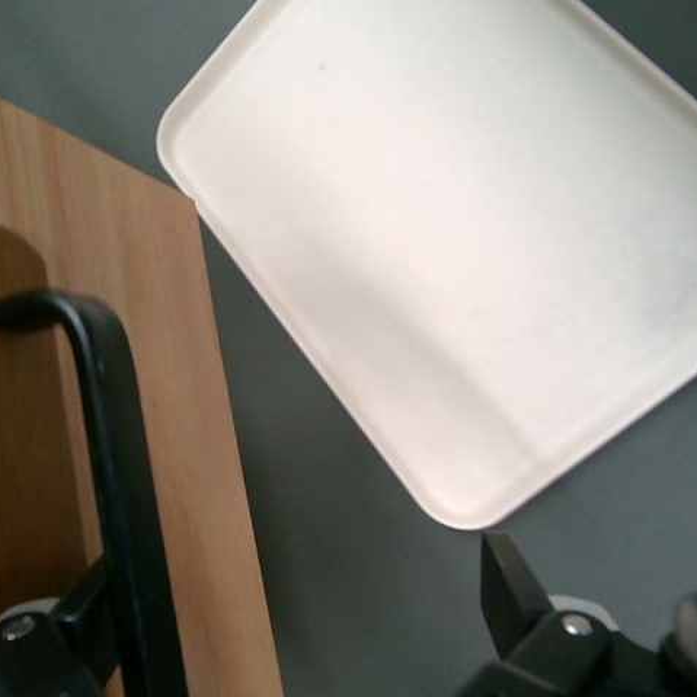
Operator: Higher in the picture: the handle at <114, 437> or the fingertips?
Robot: the handle at <114, 437>
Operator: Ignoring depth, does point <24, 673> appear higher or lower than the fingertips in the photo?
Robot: lower
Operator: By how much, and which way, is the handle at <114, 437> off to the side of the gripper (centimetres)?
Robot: 4.0 cm to the left
